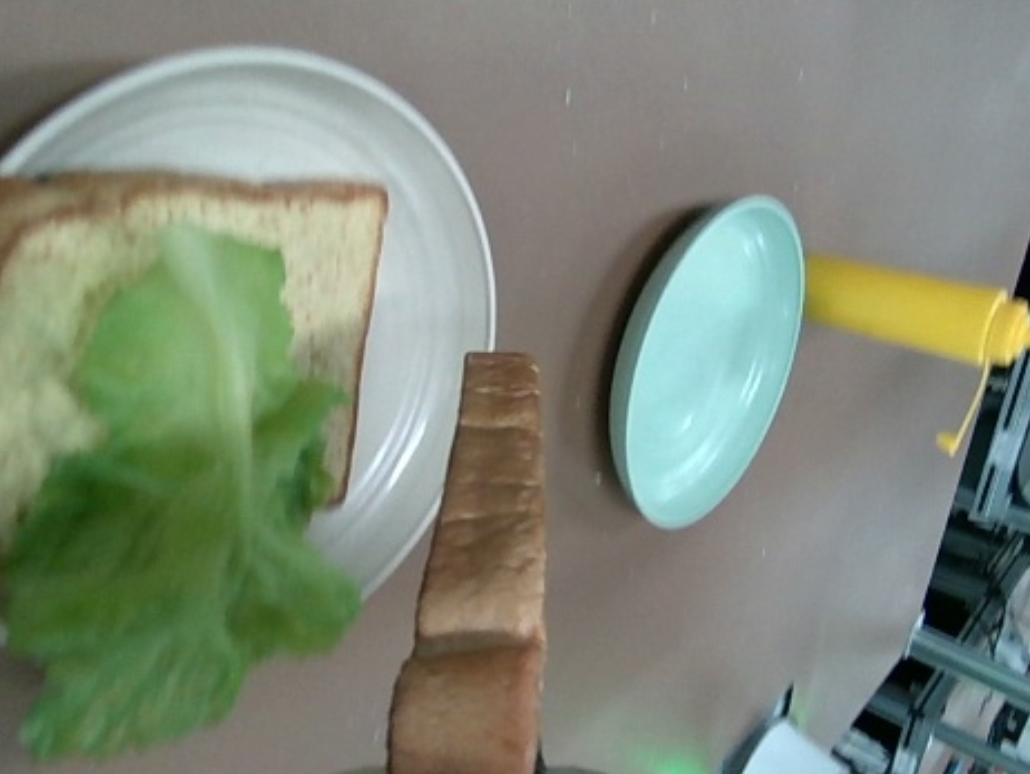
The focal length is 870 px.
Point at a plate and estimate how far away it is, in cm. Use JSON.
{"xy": [712, 331], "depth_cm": 54.0}
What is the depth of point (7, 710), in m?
0.265
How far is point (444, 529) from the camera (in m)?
0.139
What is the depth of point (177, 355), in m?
0.226
